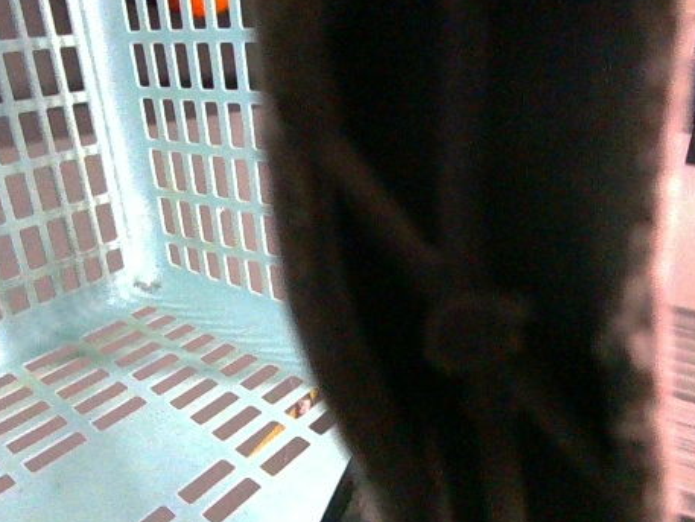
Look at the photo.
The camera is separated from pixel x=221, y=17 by 0.271 metres.
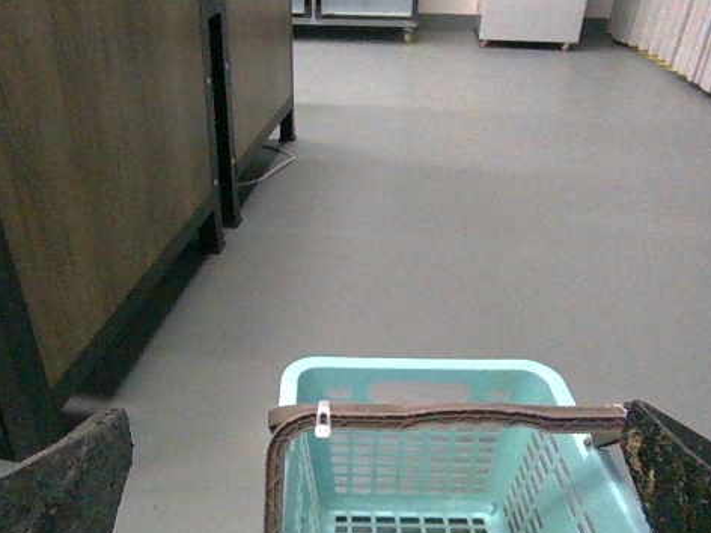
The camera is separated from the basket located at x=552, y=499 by 0.557 metres.
